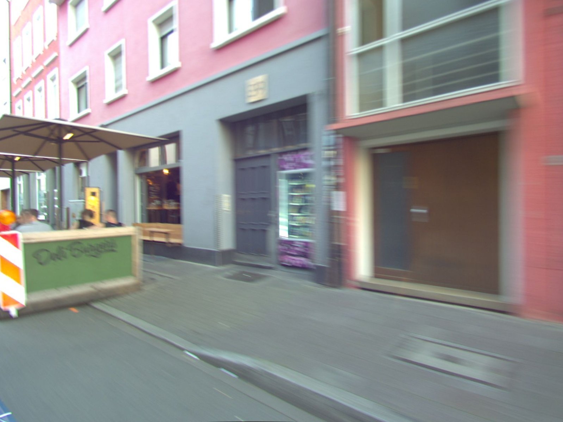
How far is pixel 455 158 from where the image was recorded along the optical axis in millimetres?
4890

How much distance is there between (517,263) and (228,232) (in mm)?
5257

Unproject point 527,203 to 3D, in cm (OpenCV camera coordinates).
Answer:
(270, -8, 410)

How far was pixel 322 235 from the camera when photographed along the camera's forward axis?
232 inches

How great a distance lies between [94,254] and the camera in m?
5.47

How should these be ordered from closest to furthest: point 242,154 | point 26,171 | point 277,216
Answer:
point 277,216, point 242,154, point 26,171

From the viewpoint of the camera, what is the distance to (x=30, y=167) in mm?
10085

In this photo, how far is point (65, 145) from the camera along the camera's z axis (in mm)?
6951

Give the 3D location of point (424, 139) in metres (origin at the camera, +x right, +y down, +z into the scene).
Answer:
(2.00, -0.98, 5.12)

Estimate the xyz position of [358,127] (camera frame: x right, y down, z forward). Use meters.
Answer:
(1.08, -1.15, 5.04)

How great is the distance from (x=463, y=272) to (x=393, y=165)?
1.74m

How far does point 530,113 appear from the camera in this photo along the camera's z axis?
13.2 feet

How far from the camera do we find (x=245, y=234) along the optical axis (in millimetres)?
7755

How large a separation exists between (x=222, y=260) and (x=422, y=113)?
490cm

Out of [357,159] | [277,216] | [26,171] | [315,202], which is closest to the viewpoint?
[357,159]

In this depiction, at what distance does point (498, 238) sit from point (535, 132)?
4.25ft

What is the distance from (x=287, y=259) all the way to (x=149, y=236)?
16.8ft

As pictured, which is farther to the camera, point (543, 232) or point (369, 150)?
point (369, 150)

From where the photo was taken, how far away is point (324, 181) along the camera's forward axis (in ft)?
19.2

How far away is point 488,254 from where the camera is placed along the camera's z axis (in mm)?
4679

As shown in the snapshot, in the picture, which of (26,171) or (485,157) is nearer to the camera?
(485,157)

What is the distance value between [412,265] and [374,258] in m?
0.57

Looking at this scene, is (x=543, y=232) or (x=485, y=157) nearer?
(x=543, y=232)
